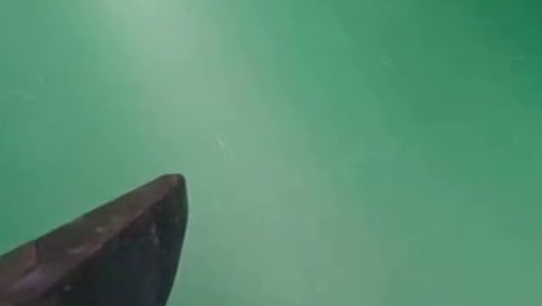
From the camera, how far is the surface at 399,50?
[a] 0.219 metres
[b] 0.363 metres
a
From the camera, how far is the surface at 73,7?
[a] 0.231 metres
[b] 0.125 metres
a
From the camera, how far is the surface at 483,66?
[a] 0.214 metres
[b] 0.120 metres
a
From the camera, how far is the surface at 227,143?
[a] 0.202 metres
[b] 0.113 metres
a
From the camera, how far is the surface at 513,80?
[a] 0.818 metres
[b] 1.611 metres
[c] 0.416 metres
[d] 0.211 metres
d
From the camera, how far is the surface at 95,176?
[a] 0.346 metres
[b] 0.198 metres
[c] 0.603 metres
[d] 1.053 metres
b
